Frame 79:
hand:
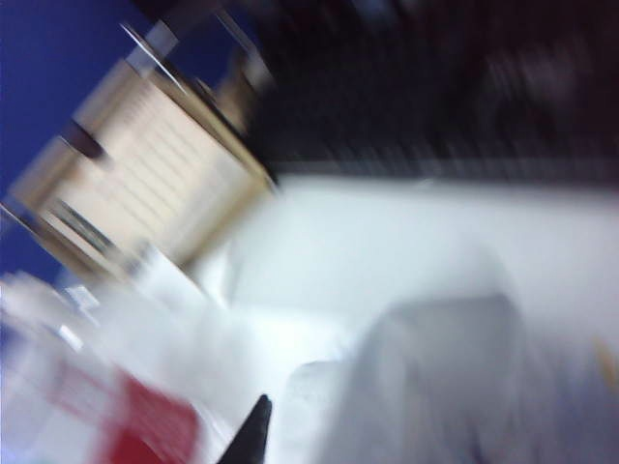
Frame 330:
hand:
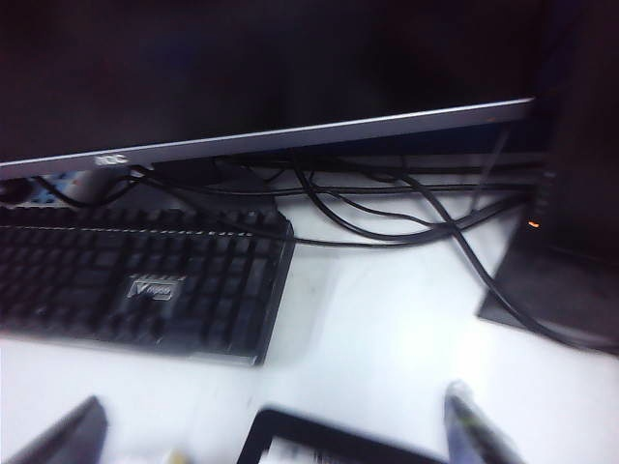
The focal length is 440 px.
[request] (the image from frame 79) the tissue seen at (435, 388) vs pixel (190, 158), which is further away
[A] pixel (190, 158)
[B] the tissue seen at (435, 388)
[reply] A
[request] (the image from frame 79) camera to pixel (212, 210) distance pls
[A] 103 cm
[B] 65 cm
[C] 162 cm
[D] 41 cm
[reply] D
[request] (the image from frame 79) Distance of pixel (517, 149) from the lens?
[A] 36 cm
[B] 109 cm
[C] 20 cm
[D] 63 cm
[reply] C
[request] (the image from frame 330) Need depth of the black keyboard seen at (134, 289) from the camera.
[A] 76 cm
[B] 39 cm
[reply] B
